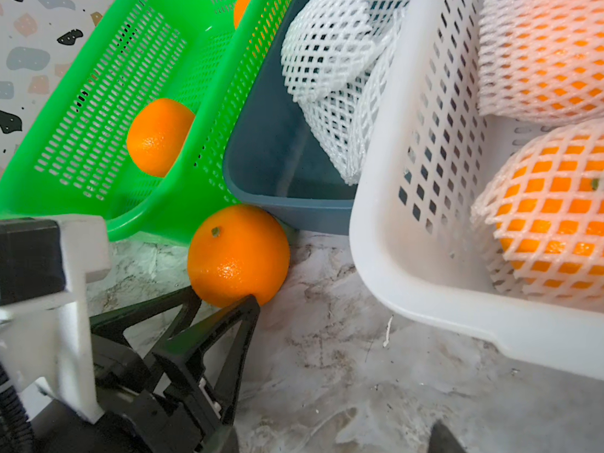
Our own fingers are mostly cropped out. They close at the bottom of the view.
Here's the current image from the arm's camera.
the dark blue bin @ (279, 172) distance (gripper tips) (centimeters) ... 25.0
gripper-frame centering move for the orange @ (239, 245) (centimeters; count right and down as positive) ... [-6.5, 2.9]
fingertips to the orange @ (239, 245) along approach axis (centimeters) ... 15.7
